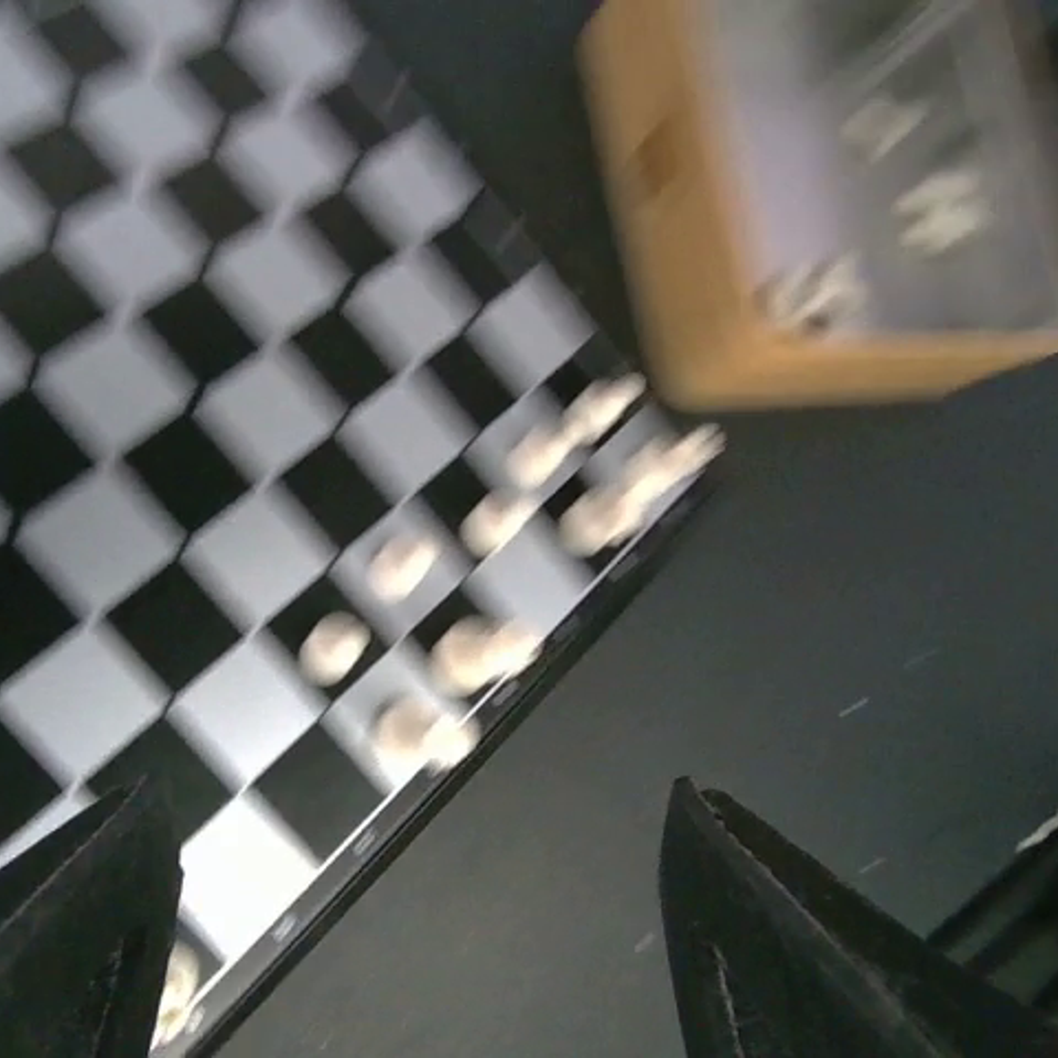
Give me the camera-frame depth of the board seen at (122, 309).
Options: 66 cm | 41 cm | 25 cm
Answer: 25 cm
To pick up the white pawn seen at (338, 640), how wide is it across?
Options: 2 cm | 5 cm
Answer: 2 cm
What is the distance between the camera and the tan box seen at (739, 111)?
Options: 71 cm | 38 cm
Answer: 38 cm
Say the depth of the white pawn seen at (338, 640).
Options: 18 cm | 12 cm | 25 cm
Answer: 25 cm
